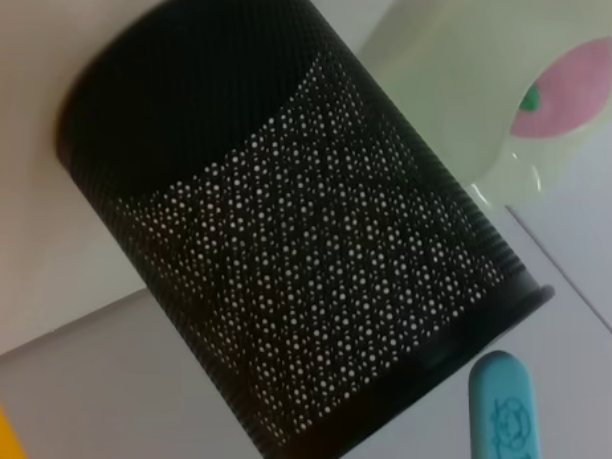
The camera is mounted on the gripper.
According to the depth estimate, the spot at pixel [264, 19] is 19.1 cm from the camera.
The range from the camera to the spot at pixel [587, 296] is 47.8 cm.
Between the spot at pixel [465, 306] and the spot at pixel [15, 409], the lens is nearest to the spot at pixel [465, 306].
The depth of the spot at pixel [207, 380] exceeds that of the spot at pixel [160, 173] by 16.1 cm.
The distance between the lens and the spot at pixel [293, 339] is 17.2 cm.
